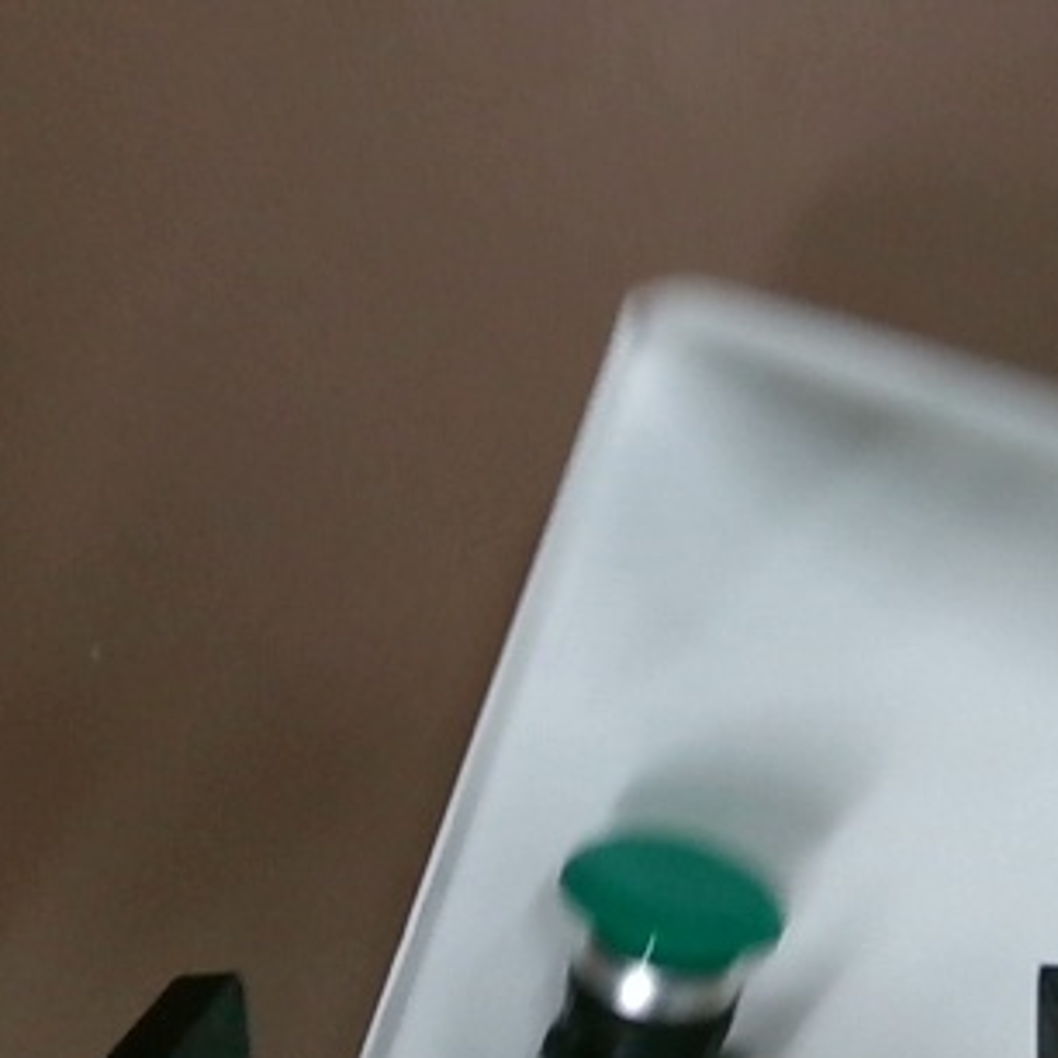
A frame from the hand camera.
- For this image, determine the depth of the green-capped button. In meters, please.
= 0.283
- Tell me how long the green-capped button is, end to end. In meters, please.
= 0.048
